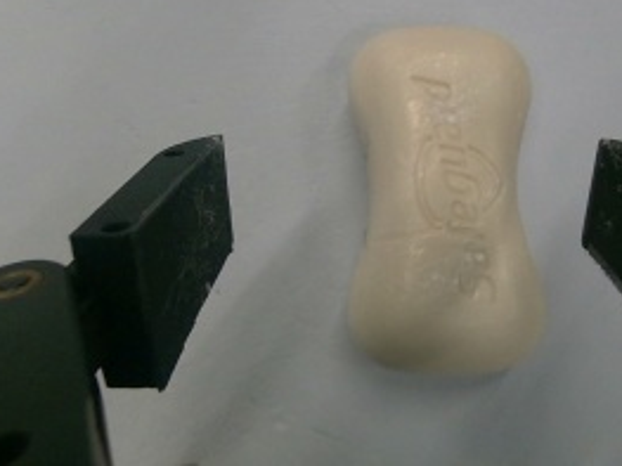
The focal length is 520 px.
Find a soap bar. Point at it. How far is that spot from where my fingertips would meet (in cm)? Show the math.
Where the fingertips would meet: at (398, 160), depth ≈ 10.8 cm
Soap bar: at (448, 289), depth ≈ 12.3 cm
Ahead = object depth - fingertip depth = 12.3 - 10.8 = 1.5 cm
Right of the fingertips ≈ 1.2 cm
Down from the fingertips ≈ 3.0 cm
Total distance = √(ahead² + right² + down²) = √(1.5² + 1.2² + 3.0²) = 3.6 cm
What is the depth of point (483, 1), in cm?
17.1
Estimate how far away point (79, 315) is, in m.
0.07
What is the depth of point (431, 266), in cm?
12.4
